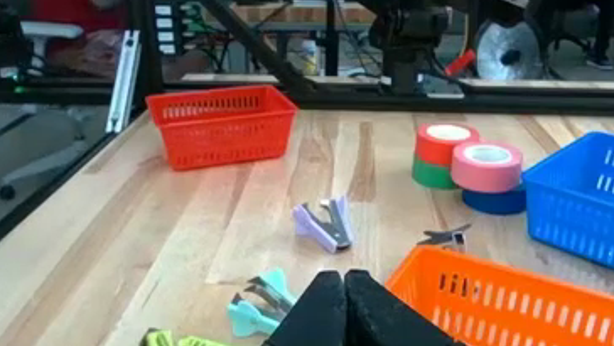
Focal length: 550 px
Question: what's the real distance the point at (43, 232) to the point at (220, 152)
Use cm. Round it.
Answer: I'd say 20 cm.

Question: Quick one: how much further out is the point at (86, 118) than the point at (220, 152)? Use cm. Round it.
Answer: Close to 23 cm.

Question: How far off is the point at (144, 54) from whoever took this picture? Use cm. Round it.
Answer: It's about 77 cm away.

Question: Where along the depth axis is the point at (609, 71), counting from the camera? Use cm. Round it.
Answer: Depth: 406 cm.

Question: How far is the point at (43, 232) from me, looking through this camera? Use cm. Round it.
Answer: About 47 cm.

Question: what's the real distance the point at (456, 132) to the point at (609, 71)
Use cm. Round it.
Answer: About 413 cm.

